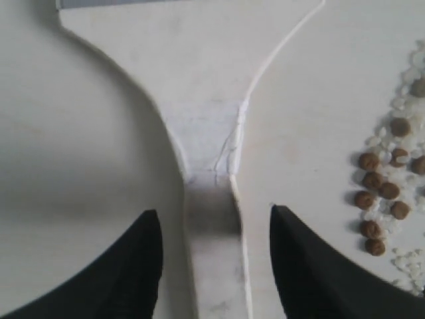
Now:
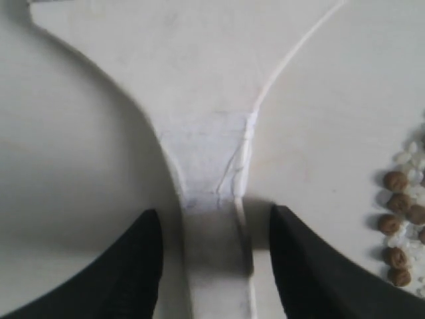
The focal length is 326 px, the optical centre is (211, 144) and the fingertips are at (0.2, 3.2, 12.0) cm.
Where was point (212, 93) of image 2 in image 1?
[209, 83]
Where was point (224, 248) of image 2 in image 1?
[220, 219]
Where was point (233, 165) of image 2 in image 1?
[228, 145]
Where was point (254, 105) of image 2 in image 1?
[245, 94]
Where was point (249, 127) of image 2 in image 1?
[241, 113]
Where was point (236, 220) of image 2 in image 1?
[231, 194]
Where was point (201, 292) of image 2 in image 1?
[201, 258]
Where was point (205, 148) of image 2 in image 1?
[204, 131]
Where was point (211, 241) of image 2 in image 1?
[209, 213]
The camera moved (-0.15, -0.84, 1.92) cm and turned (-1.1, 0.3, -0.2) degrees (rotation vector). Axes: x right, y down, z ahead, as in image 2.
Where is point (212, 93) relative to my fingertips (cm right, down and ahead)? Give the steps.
Match in image 1: (209, 83)
Lens distortion: small, but the point shifts too little to triangulate reliably
Depth ≈ 10.0 cm
Right of the camera = (x − centre x) × depth ÷ focal length = (212 − 211) × 10.0 ÷ 326 = 0.0 cm
Down from the camera = (y − centre y) × depth ÷ focal length = (93 − 144) × 10.0 ÷ 326 = -1.6 cm
Offset = (right, down, depth) − fingertips = (0.0, -1.6, 10.0) − (0.2, 3.2, 12.0) = (-0.2, -4.8, -2.0) cm
Is that point where the fingertips would close? no
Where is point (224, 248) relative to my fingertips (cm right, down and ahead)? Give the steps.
Match in image 1: (220, 219)
Lens distortion: small
Without the rotation = (220, 219) rotated by (1.1, -0.3, 0.2) degrees = (218, 212)
Shift in y = 212 − 248 = -36 px
Pixels from centre = 212 − 144 = 68 px
Depth = (focal length × move down − pixels from centre × move ahead) ÷ shift = (326 × (-0.84) − 68 × 1.92) ÷ (-36) = (-273.84 − 130.56) ÷ (-36) = -404.4 ÷ (-36) = 11.2 cm
Right of the camera = (x − centre x) × depth ÷ focal length = (224 − 211) × 11.2 ÷ 326 = 0.4 cm
Down from the camera = (y − centre y) × depth ÷ focal length = (248 − 144) × 11.2 ÷ 326 = 3.6 cm
Offset = (right, down, depth) − fingertips = (0.4, 3.6, 11.2) − (0.2, 3.2, 12.0) = (0.2, 0.4, -0.8) cm
Is that point where the fingertips would close? yes
